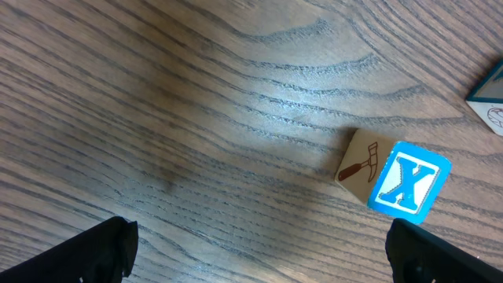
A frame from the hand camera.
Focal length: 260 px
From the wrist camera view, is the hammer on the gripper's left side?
no

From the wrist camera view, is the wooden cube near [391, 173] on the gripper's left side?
no

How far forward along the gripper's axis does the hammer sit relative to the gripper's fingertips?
34 millimetres

